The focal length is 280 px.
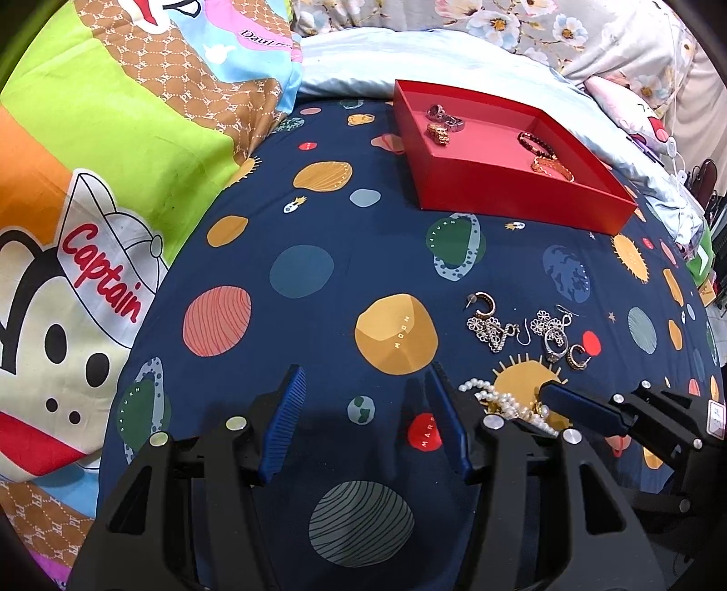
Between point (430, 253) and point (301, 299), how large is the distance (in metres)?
0.089

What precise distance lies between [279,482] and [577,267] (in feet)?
0.849

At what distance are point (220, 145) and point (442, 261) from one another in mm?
228

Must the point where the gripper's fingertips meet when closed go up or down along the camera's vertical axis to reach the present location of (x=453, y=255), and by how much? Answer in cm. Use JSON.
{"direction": "up", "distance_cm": 6.2}

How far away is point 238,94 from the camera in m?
0.253

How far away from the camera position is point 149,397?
0.121 m

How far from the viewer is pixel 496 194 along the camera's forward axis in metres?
0.188

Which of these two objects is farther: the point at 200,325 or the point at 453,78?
the point at 453,78

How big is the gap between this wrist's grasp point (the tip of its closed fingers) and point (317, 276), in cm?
6.7

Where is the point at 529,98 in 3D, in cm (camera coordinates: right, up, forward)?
(32.2, 38.2, 37.0)

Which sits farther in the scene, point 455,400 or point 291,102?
point 291,102

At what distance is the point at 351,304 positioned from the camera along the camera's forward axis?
160mm

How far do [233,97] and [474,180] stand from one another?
0.953ft

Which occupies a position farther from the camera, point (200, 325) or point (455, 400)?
point (200, 325)

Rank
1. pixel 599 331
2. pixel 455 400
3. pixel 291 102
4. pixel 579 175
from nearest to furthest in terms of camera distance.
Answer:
pixel 455 400 → pixel 599 331 → pixel 579 175 → pixel 291 102

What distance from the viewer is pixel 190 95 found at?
19.5 cm

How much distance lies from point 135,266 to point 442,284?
0.214 metres

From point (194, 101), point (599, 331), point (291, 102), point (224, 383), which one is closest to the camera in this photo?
point (224, 383)

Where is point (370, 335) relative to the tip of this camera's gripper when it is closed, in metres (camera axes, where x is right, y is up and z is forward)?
(0.004, 0.013, 0.019)

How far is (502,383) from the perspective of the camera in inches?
5.38

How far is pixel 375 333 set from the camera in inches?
5.94

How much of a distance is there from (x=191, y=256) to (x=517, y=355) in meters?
0.232

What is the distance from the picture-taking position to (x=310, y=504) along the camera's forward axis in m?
0.100

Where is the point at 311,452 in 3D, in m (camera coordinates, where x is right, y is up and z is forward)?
(-0.024, -0.074, 0.115)

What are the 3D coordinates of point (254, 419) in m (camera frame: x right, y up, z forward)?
(-0.036, -0.040, 0.080)

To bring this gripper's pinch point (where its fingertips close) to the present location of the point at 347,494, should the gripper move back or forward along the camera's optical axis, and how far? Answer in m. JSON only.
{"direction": "back", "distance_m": 0.026}

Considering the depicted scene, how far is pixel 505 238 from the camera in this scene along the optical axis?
0.194m
